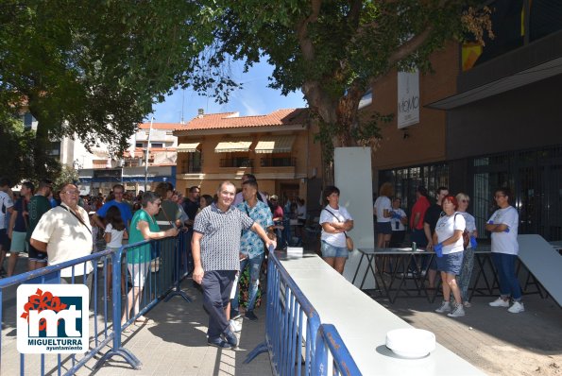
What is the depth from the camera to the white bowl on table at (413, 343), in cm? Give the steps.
Edge pixels: (384, 343), (436, 343)
True size across the view: about 25.9 cm
Size in pixels = 436 - 384 = 52 px
Focal length: about 510 px
Depth = focal length * true size / size in pixels = 510 * 25.9 / 52 = 254.0 cm
